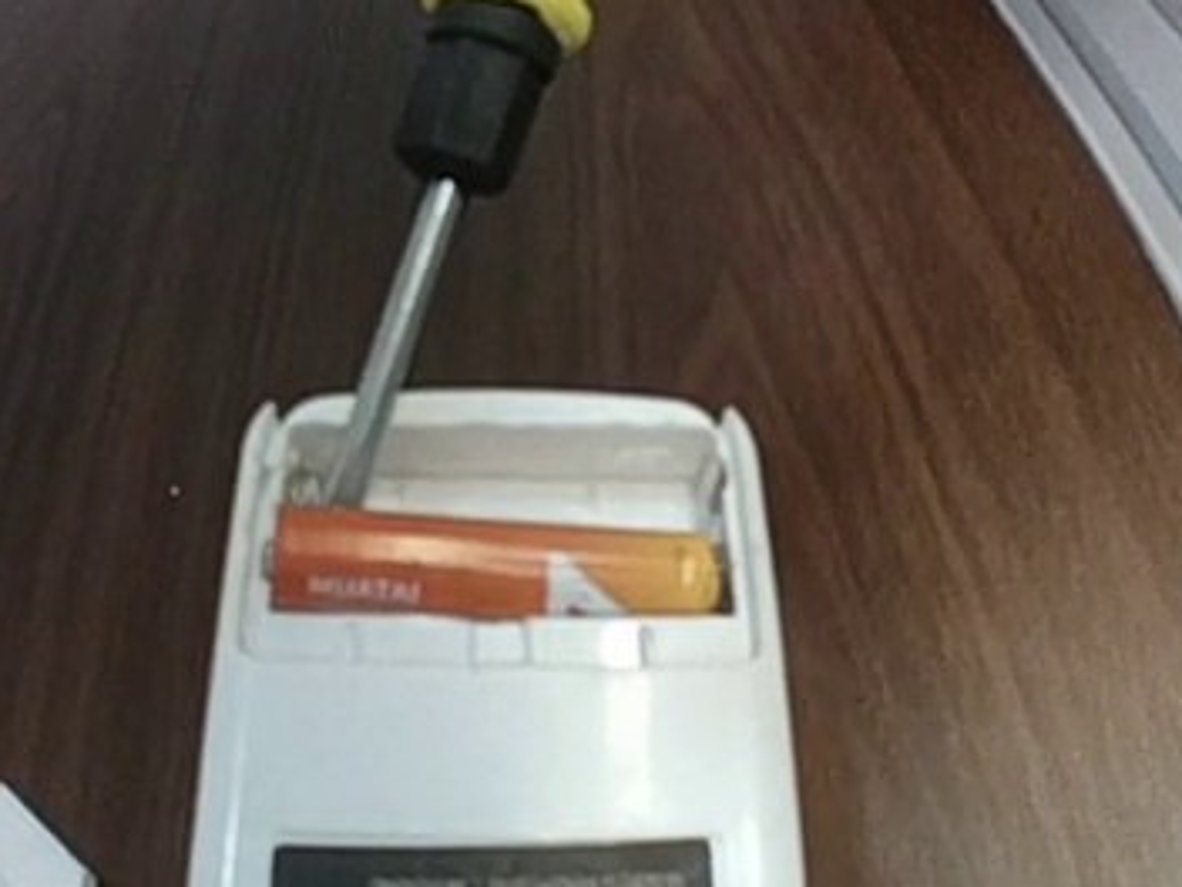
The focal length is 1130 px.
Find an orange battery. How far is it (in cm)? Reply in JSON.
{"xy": [337, 559], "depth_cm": 10.6}
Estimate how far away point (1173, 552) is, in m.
0.153
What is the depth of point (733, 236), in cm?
22.2
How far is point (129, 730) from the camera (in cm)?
18.4
